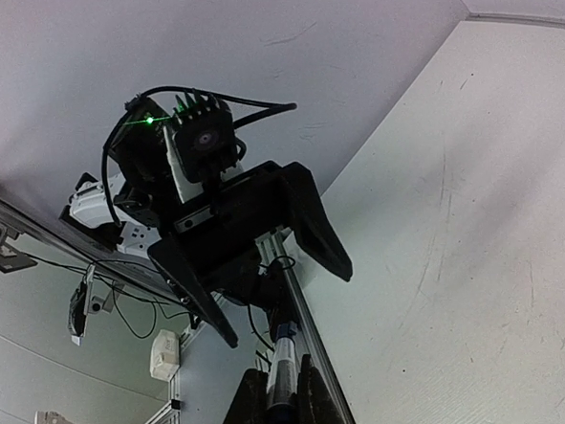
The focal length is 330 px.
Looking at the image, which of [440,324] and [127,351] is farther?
[127,351]

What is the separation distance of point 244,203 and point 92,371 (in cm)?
171.5

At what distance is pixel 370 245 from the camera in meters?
0.565

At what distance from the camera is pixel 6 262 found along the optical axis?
57.0 centimetres

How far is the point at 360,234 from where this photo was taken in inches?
23.57

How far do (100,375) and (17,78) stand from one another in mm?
1506

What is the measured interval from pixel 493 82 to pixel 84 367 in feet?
6.375

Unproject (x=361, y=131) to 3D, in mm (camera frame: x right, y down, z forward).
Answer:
(187, -189, 745)

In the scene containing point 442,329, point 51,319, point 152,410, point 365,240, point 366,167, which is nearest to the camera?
point 442,329

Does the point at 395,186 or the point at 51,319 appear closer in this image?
the point at 395,186

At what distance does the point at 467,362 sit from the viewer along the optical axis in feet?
1.048

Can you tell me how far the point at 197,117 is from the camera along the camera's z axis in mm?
168

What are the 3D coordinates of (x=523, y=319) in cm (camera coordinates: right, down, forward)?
(27.0, 11.9, 28.8)

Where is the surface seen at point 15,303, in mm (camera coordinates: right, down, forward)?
(-1221, 417, 1124)

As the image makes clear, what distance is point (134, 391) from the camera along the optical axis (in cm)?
150.1

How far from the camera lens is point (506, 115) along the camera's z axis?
1.408 feet

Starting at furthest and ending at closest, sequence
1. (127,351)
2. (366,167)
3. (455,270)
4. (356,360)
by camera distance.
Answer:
(127,351) > (366,167) > (356,360) > (455,270)

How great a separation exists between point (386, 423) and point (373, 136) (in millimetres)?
584

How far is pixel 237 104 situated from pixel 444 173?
0.422 metres

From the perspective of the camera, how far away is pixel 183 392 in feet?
2.662

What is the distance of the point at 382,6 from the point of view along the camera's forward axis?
2.025 feet

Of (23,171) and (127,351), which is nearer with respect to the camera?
(23,171)

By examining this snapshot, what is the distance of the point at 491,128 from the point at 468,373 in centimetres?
36.9
